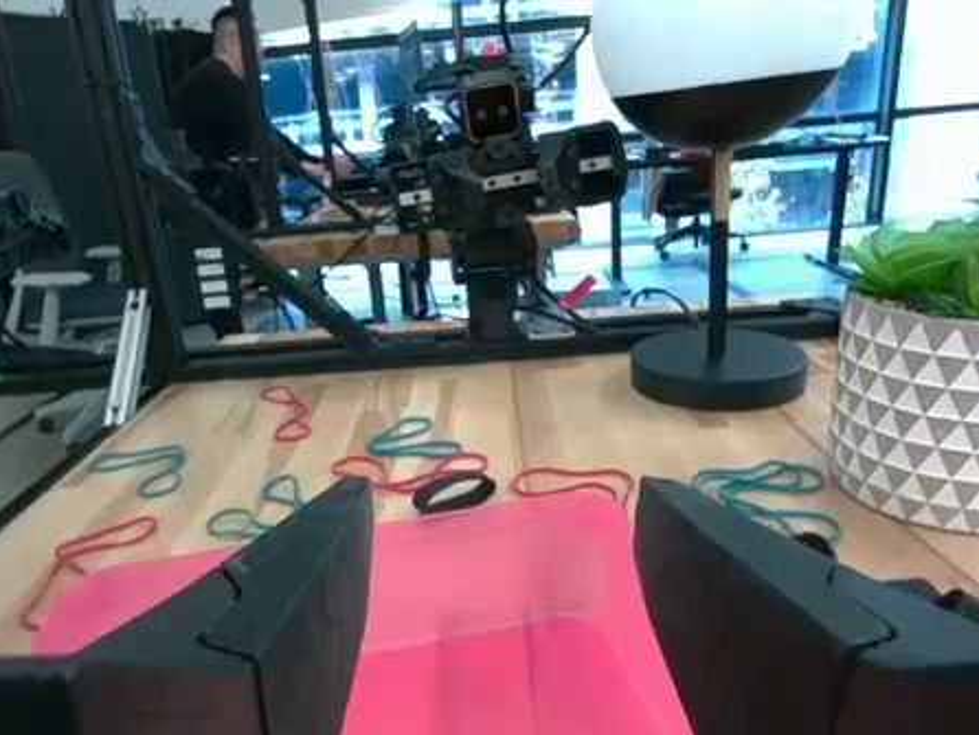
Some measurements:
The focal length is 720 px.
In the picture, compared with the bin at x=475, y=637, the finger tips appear higher.
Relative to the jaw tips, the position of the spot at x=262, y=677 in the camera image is lower.
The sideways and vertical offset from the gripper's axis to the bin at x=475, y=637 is 0.002 m to the right and 0.185 m down.
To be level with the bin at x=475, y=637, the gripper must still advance 0.196 m.
